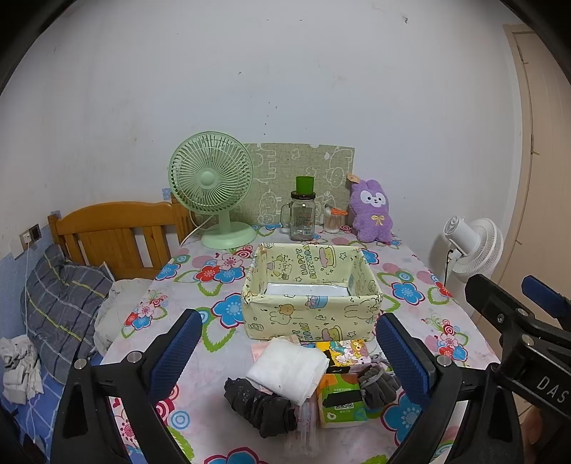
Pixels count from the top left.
Input: Distance of the point at [415, 139] from the lens, in centimetres?
Output: 64.6
Input: How far does the point at [415, 139] sit from the point at [399, 134], in centimetres?
Output: 7.4
Input: Between the point at [115, 228] and the point at [210, 296], which is at greater depth?
Output: point at [115, 228]
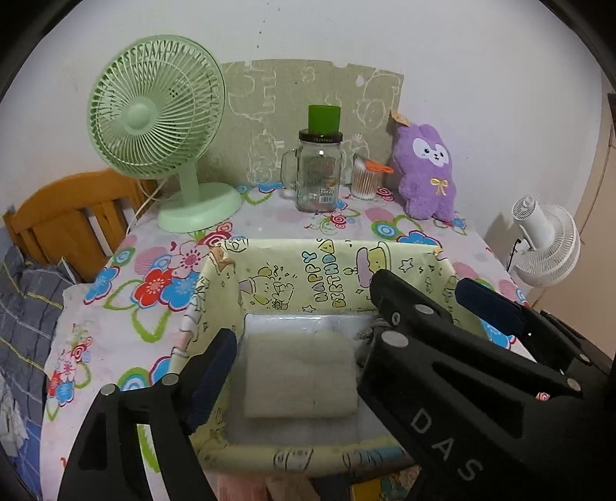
Input: Distance of the point at [295, 335] from the lens, in centimetres?
Output: 20.9
Input: How far does the point at [283, 240] sit from the point at [437, 200], in centimetres?
Output: 36.0
Input: Between the point at [239, 398] and the point at [243, 296], which is at greater depth?
Output: point at [243, 296]
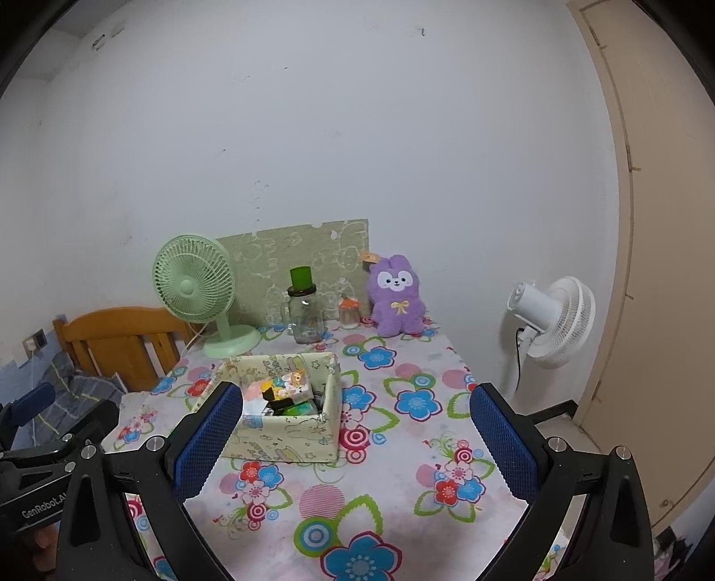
Input: Distance of the point at [573, 317] from the lens, in centimetres?
Output: 57.0
Input: How far does the point at [529, 195] sit from the point at [320, 363], in centimetres?
Output: 81.6
Input: Between the point at [208, 261] and the point at [215, 408], which is at greater depth?
Output: point at [208, 261]
